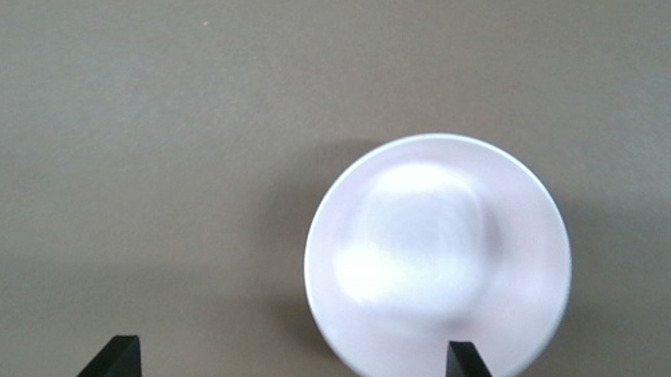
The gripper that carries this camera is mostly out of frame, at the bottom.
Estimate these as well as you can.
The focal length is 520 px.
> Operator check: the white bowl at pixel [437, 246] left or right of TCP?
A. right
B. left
A
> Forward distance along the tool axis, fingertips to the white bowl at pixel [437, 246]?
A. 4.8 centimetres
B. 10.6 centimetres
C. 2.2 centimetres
B
